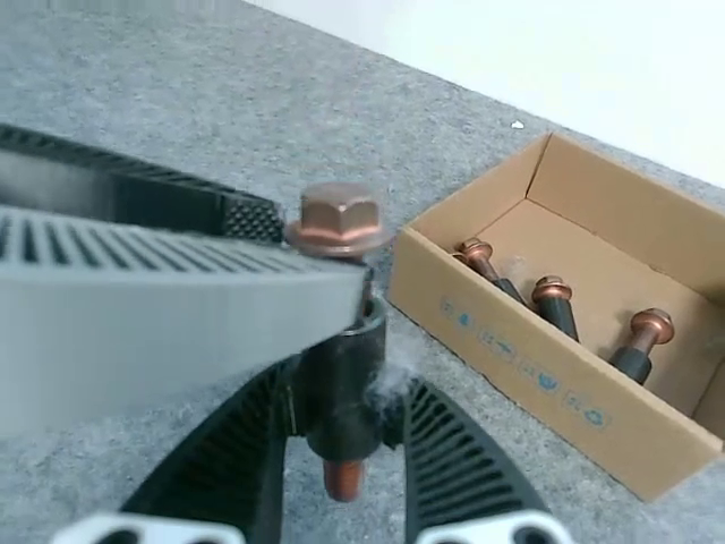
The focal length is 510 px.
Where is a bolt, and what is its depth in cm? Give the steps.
Position in the image: (653, 329)
Edges: (631, 328), (673, 335)
Apparent size = √((673 - 631)² + (335 - 328)²) = 43 px
Real size ≈ 2.1 cm
Distance from the camera = focal length · real size / apparent size = 510 · 2.1 / 43 = 24.9 cm
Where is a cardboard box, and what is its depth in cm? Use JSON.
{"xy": [560, 210], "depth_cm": 33.8}
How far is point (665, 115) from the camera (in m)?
0.39
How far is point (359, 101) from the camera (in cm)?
44.8
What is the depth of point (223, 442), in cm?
9.1
